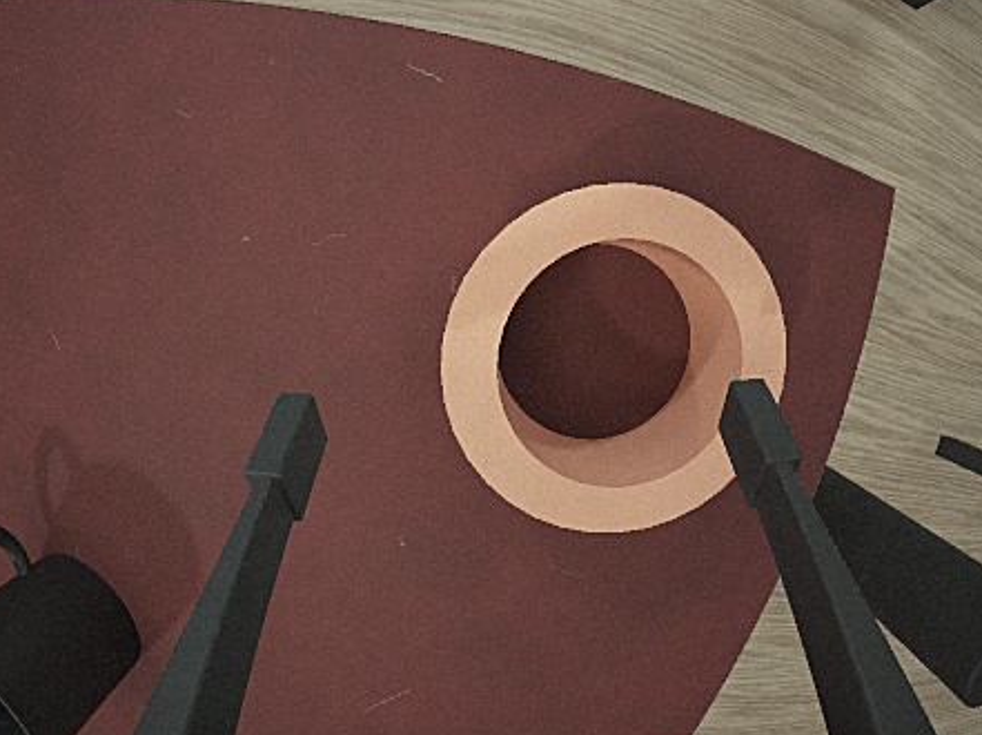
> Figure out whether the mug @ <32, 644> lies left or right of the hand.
It's left for the mug @ <32, 644>.
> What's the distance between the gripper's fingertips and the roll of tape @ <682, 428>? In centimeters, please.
About 8.5cm.
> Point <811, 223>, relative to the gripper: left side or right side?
Easy: right.
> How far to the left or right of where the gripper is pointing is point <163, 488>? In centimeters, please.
15.9cm left.
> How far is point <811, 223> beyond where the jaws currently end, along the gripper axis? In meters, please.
About 0.101m along the axis.
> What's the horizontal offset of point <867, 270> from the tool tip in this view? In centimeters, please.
From here, 15.5cm right.
